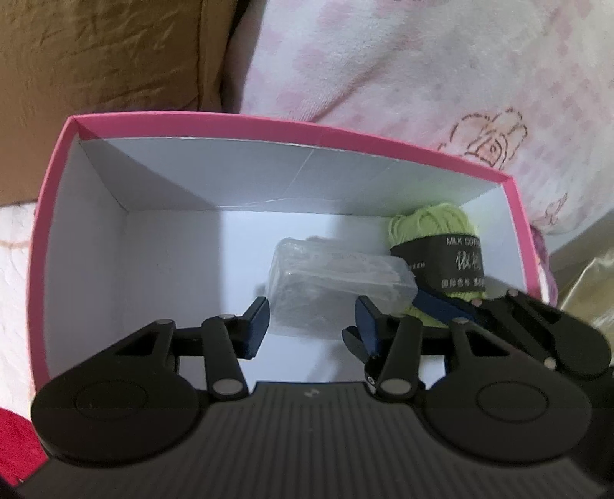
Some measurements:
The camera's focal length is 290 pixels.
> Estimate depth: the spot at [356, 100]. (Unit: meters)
0.154m.
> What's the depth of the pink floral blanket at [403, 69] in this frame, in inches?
5.3in.
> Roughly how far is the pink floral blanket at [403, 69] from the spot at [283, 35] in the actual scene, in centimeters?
6.9cm.
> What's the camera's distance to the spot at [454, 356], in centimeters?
7.1cm.
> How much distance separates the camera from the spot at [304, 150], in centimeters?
13.7cm.
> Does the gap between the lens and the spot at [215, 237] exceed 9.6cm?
Yes.
